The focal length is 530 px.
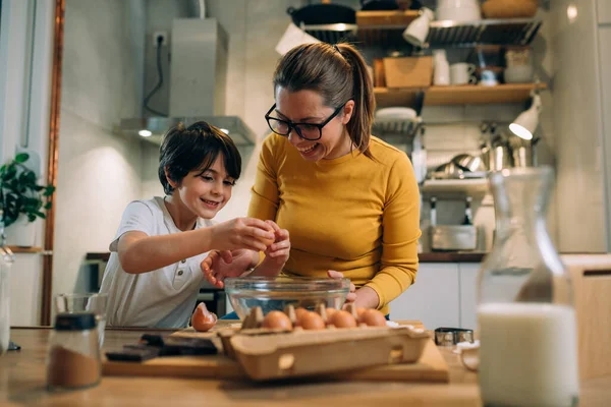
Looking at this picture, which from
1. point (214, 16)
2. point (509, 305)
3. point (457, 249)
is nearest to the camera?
point (509, 305)

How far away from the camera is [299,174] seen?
4.92 ft

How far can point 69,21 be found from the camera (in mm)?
2701

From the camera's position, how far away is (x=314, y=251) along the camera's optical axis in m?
1.45

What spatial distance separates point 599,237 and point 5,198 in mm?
2657

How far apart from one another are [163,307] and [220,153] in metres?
0.44

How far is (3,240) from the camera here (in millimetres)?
2238

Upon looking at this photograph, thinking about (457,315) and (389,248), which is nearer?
(389,248)

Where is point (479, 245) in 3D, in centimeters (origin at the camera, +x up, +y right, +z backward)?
(-26, 105, -320)

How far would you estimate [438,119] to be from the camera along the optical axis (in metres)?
3.32

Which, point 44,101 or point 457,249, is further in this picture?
point 457,249

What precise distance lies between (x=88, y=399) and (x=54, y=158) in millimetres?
2151

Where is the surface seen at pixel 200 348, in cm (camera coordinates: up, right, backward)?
(-21, -15, -77)

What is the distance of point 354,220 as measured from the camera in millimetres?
1430

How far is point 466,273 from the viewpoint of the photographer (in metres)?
2.62

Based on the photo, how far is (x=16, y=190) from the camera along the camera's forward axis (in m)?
2.14

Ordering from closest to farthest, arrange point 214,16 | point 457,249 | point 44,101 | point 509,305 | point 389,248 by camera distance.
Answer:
1. point 509,305
2. point 389,248
3. point 44,101
4. point 457,249
5. point 214,16

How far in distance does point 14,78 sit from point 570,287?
249cm

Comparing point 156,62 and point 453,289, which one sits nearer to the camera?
point 453,289

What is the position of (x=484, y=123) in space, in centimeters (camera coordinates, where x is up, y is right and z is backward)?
(49, 110, -326)

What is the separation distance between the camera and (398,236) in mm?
1414

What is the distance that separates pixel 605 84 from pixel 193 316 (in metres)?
2.42

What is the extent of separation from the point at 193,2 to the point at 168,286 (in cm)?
251
